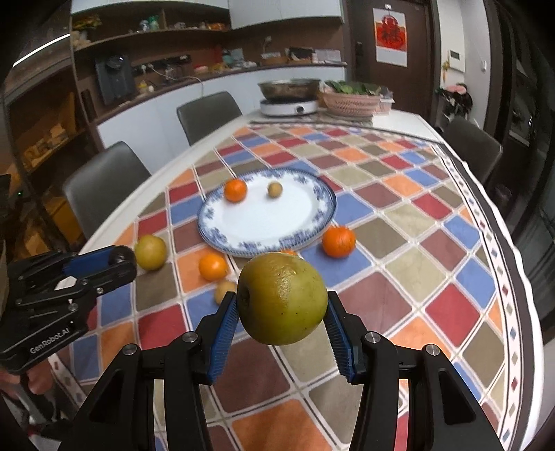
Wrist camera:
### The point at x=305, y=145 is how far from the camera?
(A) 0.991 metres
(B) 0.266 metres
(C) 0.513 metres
C

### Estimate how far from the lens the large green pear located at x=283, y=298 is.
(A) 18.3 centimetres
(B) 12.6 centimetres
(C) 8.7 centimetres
C

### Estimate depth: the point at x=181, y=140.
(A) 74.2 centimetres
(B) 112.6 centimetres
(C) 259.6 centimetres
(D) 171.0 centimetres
B

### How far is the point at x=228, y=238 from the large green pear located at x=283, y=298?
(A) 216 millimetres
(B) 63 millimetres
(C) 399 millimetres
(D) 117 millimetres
A

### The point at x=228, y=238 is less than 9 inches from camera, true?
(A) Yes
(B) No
B

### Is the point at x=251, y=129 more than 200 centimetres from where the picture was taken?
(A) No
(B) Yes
A

